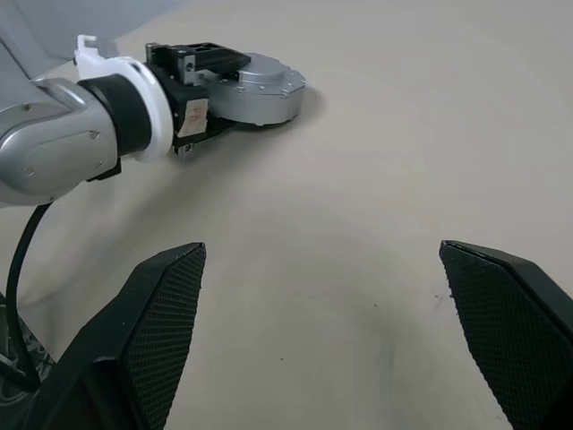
Depth to the spot at pixel (472,293), please. In cm, please.
Answer:
Somewhere near 8.6 centimetres.
Depth to the squat silver puck at (260,84), please. In cm, please.
Answer:
Somewhere near 26.6 centimetres.
Depth to the spot at pixel (524,344), please. In cm, please.
Answer:
Somewhere near 6.8 centimetres.
Depth to the spot at pixel (192,88), please. In cm, please.
Answer:
Somewhere near 23.5 centimetres.
Depth to the spot at pixel (204,146), please. In cm, please.
Answer:
Somewhere near 29.4 centimetres.
Depth to the spot at pixel (269,100), please. In cm, please.
Answer:
Somewhere near 26.6 centimetres.
